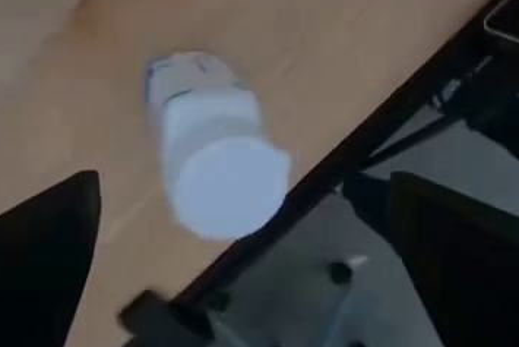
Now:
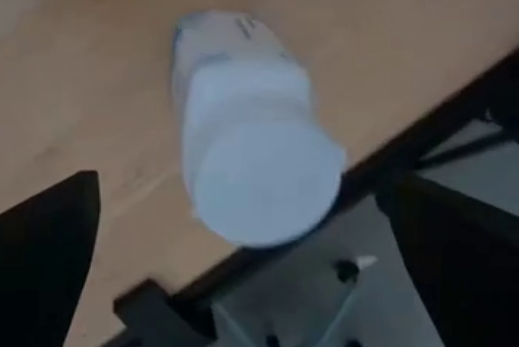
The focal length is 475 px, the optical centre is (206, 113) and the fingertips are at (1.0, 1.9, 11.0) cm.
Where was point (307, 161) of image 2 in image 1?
[260, 168]
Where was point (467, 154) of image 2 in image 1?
[411, 144]
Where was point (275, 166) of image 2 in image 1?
[236, 174]
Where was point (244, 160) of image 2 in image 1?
[212, 171]
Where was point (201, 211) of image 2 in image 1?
[180, 215]
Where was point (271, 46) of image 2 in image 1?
[225, 78]
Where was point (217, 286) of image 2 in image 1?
[207, 291]
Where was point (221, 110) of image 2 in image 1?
[190, 135]
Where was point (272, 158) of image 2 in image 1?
[233, 168]
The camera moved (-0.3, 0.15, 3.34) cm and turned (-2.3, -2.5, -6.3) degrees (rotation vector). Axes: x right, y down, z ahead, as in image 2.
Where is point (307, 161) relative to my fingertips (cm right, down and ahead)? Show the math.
Match in image 1: (260, 168)
Lens distortion: small
Without the rotation = (260, 168) rotated by (2.3, 2.5, 6.3) degrees = (275, 156)
Parallax in x = 275 - 307 = -32 px
Pixels from centre = 275 - 206 = 69 px
Depth = (focal length * move right - pixels from centre * move ahead) / parallax = (475 * (-0.3) - 69 * 3.34) / (-32) = (-142.5 - 230.46) / (-32) = -372.96 / (-32) = 11.7 cm
Right of the camera = (x - centre x) * depth / focal length = (307 - 206) * 11.7 / 475 = 2.5 cm
Down from the camera = (y - centre y) * depth / focal length = (161 - 113) * 11.7 / 475 = 1.2 cm
From the fingertips = (right, down, depth) - fingertips = (2.5, 1.2, 11.7) - (1.0, 1.9, 11.0) = (1.5, -0.7, 0.7) cm
Between the fingers? maybe
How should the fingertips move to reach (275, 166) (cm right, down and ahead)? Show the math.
Match in image 1: (236, 174)
Lens distortion: small
Without the rotation = (236, 174) rotated by (2.3, 2.5, 6.3) degrees = (251, 159)
Parallax in x = 251 - 275 = -24 px
Pixels from centre = 251 - 206 = 45 px
Depth = (focal length * move right - pixels from centre * move ahead) / parallax = (475 * (-0.3) - 45 * 3.34) / (-24) = (-142.5 - 150.3) / (-24) = -292.8 / (-24) = 12.2 cm
Right of the camera = (x - centre x) * depth / focal length = (275 - 206) * 12.2 / 475 = 1.8 cm
Down from the camera = (y - centre y) * depth / focal length = (166 - 113) * 12.2 / 475 = 1.4 cm
From the fingertips = (right, down, depth) - fingertips = (1.8, 1.4, 12.2) - (1.0, 1.9, 11.0) = (0.8, -0.5, 1.2) cm
Between the fingers? maybe
